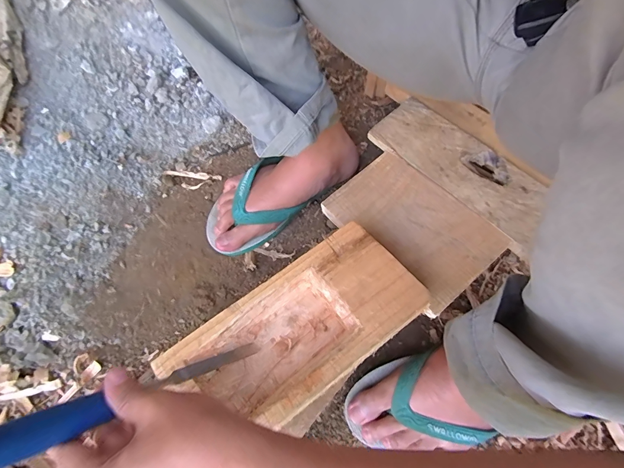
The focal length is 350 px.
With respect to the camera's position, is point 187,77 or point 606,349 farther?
point 187,77

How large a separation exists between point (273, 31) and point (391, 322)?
0.30 metres

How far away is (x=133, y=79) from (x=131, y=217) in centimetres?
24.2

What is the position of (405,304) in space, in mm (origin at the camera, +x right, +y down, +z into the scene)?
(93, 70, 346)

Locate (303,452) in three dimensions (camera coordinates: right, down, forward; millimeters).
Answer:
(-4, 115, 183)

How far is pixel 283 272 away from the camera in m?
0.37

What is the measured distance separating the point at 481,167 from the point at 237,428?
42.8 centimetres

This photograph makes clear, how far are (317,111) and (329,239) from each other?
0.14 m

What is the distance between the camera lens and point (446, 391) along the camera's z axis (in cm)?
36.1

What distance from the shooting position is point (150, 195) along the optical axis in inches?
20.19

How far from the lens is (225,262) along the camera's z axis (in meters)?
0.49

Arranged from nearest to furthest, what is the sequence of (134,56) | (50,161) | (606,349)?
(606,349)
(50,161)
(134,56)

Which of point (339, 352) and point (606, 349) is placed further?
point (339, 352)

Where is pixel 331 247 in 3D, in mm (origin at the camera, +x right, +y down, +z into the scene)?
(21, 14, 378)

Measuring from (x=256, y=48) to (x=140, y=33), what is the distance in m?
0.36

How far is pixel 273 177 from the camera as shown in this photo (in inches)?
18.74

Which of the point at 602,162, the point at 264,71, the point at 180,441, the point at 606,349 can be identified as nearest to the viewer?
the point at 602,162

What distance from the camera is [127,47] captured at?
0.57m

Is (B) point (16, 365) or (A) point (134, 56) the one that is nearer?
(B) point (16, 365)

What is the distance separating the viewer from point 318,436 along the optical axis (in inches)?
15.67

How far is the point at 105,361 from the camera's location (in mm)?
420

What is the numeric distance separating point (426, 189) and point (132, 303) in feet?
1.32

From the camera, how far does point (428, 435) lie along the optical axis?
0.35 metres
